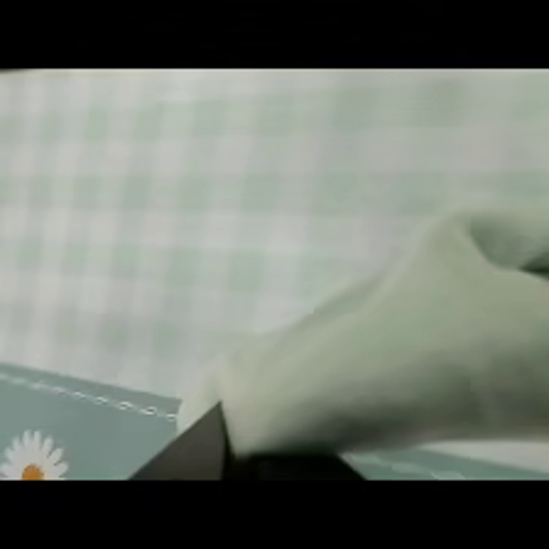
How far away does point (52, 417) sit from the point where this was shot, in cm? roughly 69.0 centimetres
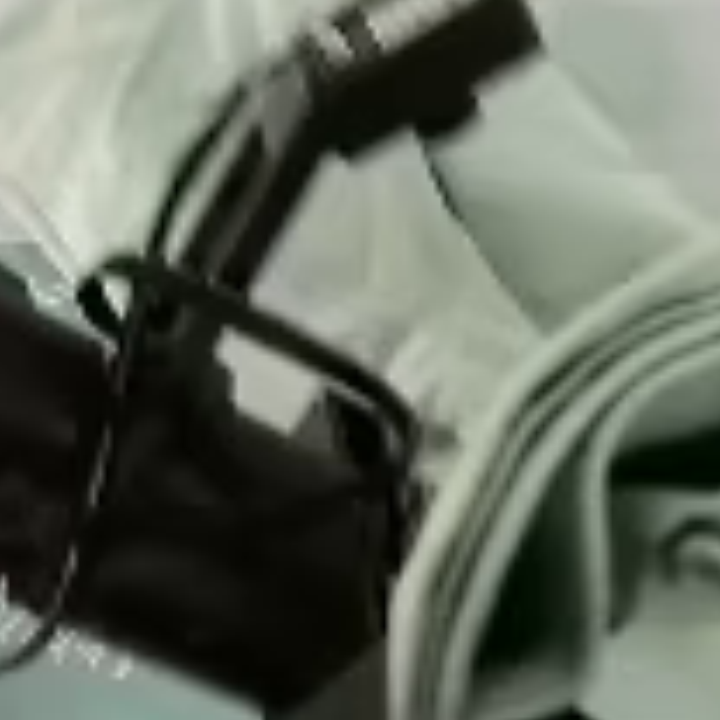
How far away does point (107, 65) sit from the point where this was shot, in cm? roughly 58.7 centimetres
